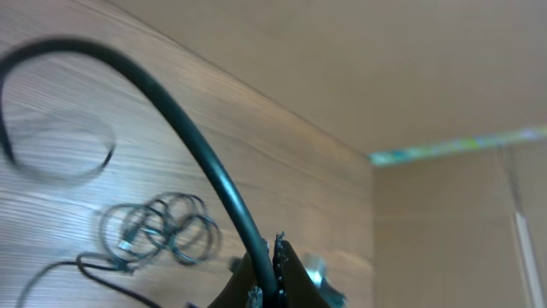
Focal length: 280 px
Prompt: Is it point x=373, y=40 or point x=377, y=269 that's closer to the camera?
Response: point x=373, y=40

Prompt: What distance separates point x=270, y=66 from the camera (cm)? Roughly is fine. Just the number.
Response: 66

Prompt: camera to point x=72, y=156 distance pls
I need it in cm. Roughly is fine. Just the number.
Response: 45

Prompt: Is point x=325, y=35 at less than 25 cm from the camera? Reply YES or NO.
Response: NO

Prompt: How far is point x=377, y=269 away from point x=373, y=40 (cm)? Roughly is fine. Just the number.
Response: 79

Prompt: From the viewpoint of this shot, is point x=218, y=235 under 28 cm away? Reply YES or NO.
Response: NO

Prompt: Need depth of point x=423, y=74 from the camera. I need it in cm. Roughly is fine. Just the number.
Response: 63

